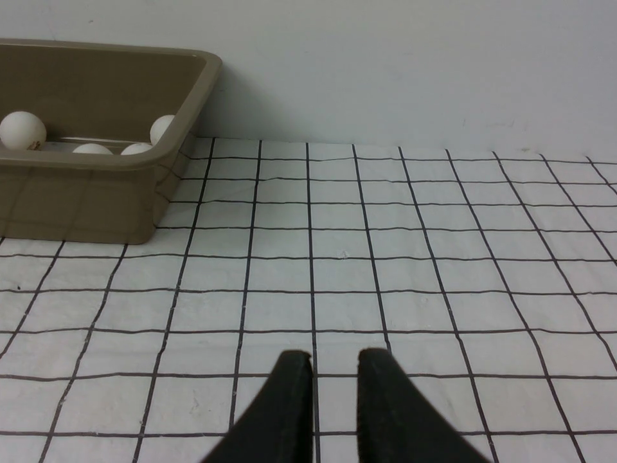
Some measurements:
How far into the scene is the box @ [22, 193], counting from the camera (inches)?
Maybe 16.7 in.
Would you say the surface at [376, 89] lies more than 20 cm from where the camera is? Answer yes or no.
yes
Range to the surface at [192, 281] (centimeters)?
The surface at [192, 281] sits about 42.5 cm away.
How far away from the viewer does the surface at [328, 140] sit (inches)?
It's about 24.3 in away.
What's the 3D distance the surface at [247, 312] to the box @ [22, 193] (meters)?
About 0.185 m apart.
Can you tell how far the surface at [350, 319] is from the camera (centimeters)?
Roughly 39.6 cm.
